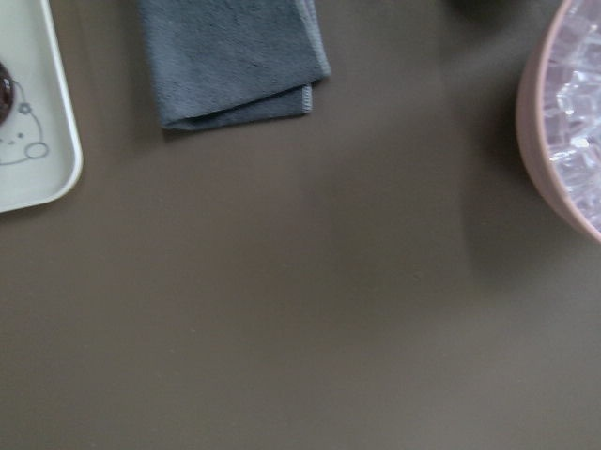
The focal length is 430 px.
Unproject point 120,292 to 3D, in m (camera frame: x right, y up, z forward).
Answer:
(-0.129, -0.049, 0.309)

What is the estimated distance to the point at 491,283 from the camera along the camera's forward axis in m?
0.32

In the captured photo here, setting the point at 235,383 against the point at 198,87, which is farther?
the point at 235,383

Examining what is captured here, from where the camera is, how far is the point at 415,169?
0.999 feet

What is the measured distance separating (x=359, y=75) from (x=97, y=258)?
0.732 feet

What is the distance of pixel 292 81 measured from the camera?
0.963 ft

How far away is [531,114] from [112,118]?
26.5cm

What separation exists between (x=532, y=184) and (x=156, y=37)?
11.02 inches

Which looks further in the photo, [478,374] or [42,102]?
[478,374]

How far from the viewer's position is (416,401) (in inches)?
12.67

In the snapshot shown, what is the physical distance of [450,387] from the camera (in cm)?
32.2

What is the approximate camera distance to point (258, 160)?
0.992ft

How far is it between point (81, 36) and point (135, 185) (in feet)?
0.34

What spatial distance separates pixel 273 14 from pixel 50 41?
14.8 centimetres

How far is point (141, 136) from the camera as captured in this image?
29.9cm

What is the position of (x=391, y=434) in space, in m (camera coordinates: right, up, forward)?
(0.067, -0.158, 0.324)

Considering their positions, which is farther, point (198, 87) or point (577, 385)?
point (577, 385)

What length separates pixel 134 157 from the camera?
0.985 feet

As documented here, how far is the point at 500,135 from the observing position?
0.30 meters

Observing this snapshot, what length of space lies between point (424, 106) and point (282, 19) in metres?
0.11

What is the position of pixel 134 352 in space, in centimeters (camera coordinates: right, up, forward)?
(-12.0, -9.3, 31.3)
